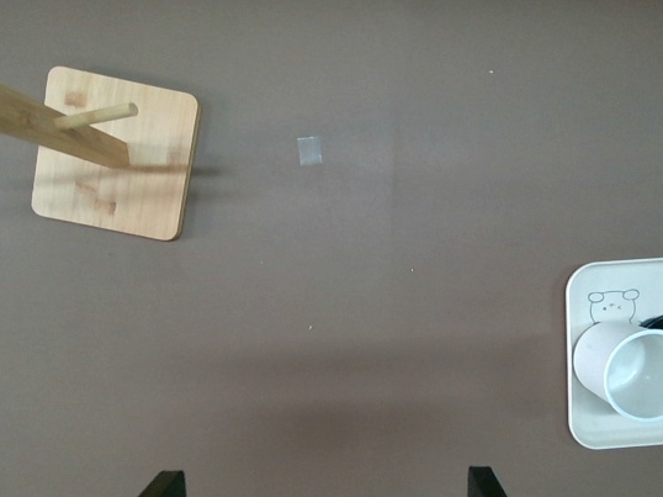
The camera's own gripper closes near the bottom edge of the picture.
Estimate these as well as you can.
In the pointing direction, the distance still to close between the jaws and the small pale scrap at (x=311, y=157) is 37.5 centimeters.
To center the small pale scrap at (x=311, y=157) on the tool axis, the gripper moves 4.4 centimeters left and 18.5 centimeters up.
